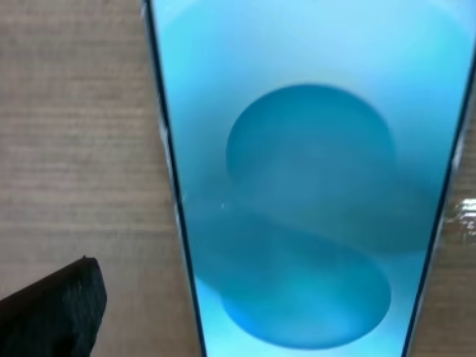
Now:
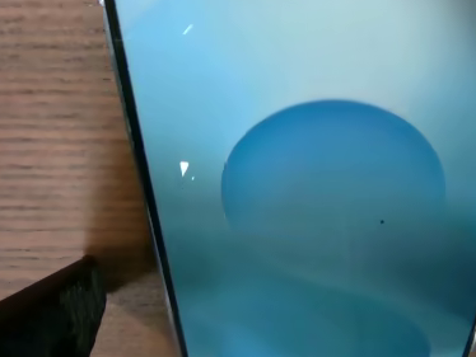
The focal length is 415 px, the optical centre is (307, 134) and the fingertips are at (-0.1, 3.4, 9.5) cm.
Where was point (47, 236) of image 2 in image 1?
[86, 195]
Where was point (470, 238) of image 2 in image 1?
[415, 196]
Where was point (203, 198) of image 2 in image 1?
[212, 160]
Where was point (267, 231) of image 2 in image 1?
[261, 186]
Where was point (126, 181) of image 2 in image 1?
[151, 148]
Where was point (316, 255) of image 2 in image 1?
[298, 206]
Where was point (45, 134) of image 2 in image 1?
[90, 110]
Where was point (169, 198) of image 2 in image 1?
[187, 159]
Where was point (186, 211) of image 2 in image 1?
[199, 170]
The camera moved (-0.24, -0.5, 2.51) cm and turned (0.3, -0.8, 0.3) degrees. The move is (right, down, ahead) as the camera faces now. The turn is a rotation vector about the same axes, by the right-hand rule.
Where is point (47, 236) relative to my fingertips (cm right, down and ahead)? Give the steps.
Same point in image 1: (86, 195)
Lens distortion: small
Corrected for the turn = (86, 195) rotated by (-0.3, 0.8, -0.3) degrees = (94, 198)
Parallax in x = 94 - 47 = 47 px
Pixels from centre = 94 - 307 = -213 px
Depth = (focal length * move right - pixels from centre * move ahead) / parallax = (415 * (-0.24) - (-213) * 2.51) / 47 = (-99.6 - (-534.63)) / 47 = 435.03 / 47 = 9.3 cm
Right of the camera = (x - centre x) * depth / focal length = (47 - 307) * 9.3 / 415 = -5.8 cm
Down from the camera = (y - centre y) * depth / focal length = (236 - 134) * 9.3 / 415 = 2.3 cm
Offset = (right, down, depth) - fingertips = (-5.8, 2.3, 9.3) - (-0.1, 3.4, 9.5) = (-5.7, -1.1, -0.2) cm
If I closed now, would that point be between the fingertips? no
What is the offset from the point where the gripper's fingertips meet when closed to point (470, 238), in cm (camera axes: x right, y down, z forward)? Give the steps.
Same point in image 1: (415, 196)
Lens distortion: small
Corrected for the turn = (415, 196) rotated by (-0.3, 0.8, -0.3) degrees = (422, 198)
Parallax in x = 422 - 470 = -48 px
Pixels from centre = 422 - 307 = 115 px
Depth = (focal length * move right - pixels from centre * move ahead) / parallax = (415 * (-0.24) - 115 * 2.51) / (-48) = (-99.6 - 288.65) / (-48) = -388.25 / (-48) = 8.1 cm
Right of the camera = (x - centre x) * depth / focal length = (470 - 307) * 8.1 / 415 = 3.2 cm
Down from the camera = (y - centre y) * depth / focal length = (238 - 134) * 8.1 / 415 = 2.0 cm
Offset = (right, down, depth) - fingertips = (3.2, 2.0, 8.1) - (-0.1, 3.4, 9.5) = (3.3, -1.4, -1.4) cm
If I closed now, would that point be between the fingertips? no
